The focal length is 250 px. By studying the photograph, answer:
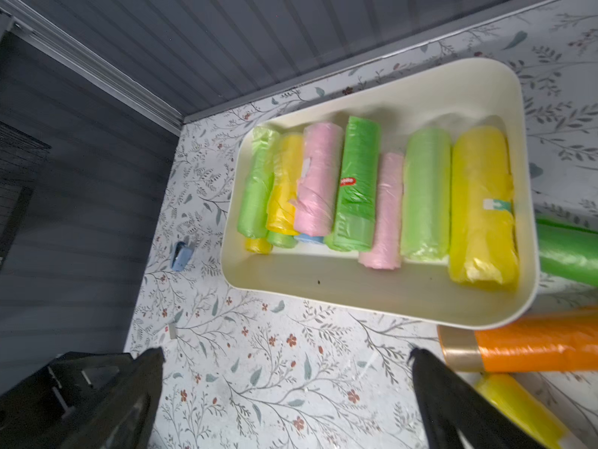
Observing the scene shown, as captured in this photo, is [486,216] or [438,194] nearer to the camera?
[486,216]

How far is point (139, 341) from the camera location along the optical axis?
0.565 meters

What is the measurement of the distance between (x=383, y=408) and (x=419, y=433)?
0.127 feet

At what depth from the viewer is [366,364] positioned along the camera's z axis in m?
0.320

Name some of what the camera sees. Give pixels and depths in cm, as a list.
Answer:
- box [369, 296]: 33.4 cm
- orange roll [563, 341]: 21.3 cm

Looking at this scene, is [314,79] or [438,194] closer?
[438,194]

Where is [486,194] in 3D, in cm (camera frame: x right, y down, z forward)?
(18.6, -2.8, 25.7)

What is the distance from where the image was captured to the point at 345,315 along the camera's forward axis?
0.348 m

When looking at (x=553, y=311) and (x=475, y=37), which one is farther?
(x=475, y=37)

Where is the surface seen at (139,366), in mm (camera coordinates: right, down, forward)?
(-53, 44, 81)

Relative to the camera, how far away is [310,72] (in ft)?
1.673

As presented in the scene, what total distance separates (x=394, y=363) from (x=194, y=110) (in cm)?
74.6

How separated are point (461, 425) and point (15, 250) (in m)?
0.739

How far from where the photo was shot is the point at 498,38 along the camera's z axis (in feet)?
1.096

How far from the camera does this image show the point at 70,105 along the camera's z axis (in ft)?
1.778

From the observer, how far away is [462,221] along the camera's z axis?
26.5 cm

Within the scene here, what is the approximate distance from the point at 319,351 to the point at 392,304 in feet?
0.391

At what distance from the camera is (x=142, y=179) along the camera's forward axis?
26.77 inches
